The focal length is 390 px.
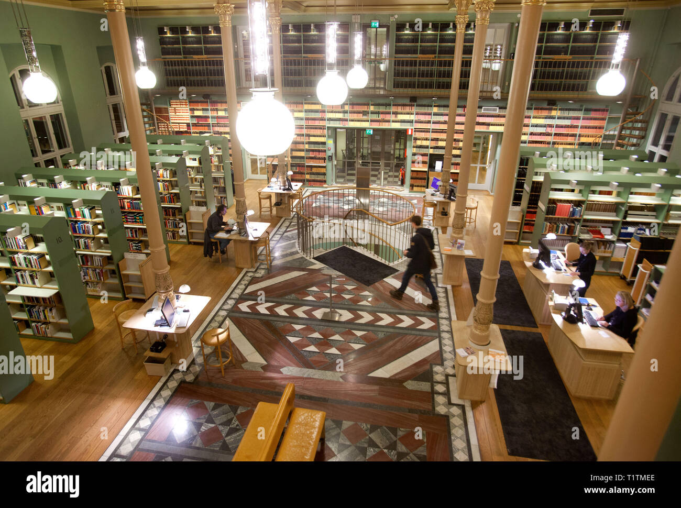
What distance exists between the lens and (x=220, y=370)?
5.81 metres

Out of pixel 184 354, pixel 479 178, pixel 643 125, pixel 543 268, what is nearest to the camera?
pixel 184 354

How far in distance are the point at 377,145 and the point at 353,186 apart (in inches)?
79.9

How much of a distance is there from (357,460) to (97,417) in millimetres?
3340

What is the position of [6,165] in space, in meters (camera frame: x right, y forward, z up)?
(-8.11, 9.57, 2.15)

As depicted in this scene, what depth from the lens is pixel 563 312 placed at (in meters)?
5.94

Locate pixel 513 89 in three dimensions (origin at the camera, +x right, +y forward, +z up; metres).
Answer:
(1.81, 4.14, 1.73)

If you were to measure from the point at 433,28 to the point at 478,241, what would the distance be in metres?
7.54

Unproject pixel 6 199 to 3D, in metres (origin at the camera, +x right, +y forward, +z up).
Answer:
(-6.25, 7.37, 1.01)

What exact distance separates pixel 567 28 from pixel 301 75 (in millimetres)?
8619

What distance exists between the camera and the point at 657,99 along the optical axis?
11414mm

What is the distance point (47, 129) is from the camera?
442 inches

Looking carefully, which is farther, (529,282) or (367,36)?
(367,36)

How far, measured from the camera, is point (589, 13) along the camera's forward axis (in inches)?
472

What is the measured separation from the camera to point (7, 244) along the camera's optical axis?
630 centimetres

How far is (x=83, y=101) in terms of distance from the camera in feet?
39.7

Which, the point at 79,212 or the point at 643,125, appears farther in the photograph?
the point at 643,125

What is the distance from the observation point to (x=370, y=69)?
1353 cm

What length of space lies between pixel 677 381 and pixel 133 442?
5.25m

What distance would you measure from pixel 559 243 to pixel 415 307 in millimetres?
4322

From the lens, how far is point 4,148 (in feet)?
31.2

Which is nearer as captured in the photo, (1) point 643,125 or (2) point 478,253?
(2) point 478,253

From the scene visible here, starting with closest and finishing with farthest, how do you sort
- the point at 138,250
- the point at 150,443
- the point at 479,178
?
the point at 150,443
the point at 138,250
the point at 479,178
